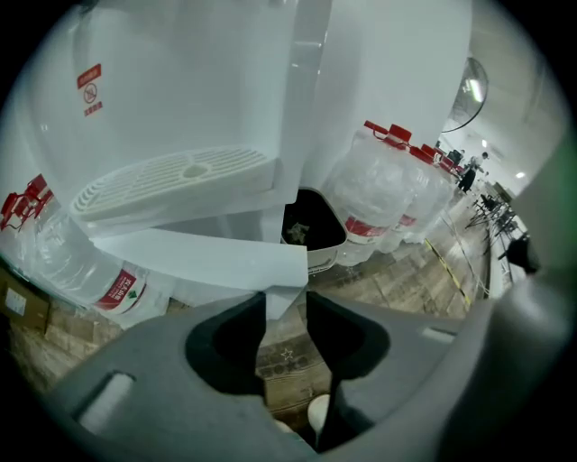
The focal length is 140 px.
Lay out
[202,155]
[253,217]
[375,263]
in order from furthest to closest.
[375,263] > [253,217] > [202,155]

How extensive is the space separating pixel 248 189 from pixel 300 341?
1.543ft

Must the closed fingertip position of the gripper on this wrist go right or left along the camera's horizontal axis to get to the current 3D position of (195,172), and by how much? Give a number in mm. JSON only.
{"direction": "left", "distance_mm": 76}

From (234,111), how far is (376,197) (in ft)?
1.076

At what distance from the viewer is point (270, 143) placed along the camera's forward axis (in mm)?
105

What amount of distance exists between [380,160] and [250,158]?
329mm

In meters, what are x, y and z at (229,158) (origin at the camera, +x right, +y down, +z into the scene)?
(-0.048, -0.058, 0.100)

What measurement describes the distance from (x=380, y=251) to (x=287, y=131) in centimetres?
72.4

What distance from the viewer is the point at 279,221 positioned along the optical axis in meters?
0.236

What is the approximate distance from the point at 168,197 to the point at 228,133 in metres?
0.074

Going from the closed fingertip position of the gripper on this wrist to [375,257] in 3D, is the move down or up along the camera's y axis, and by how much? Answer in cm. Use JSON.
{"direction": "down", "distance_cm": 9.1}

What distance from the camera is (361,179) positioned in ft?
1.002

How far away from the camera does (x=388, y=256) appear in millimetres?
606

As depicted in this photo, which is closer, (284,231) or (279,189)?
(279,189)

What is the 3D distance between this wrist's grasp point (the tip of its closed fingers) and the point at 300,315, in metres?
0.388

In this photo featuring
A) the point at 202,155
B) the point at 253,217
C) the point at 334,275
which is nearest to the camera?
the point at 202,155

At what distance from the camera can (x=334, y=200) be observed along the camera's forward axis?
419 mm

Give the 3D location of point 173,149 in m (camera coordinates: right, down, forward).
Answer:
(-0.104, -0.072, 0.091)

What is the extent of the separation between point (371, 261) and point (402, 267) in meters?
0.202

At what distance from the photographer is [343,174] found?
0.367m

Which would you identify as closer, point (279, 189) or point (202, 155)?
point (202, 155)

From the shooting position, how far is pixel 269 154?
0.110 meters

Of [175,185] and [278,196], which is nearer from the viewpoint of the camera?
[175,185]

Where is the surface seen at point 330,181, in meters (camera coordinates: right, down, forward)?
(0.146, -0.161, 0.447)

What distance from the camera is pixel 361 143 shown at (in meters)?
0.338

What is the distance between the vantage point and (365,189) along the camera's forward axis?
0.976 ft

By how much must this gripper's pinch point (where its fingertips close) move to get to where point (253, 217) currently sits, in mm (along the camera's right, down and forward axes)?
(-64, -72, 107)
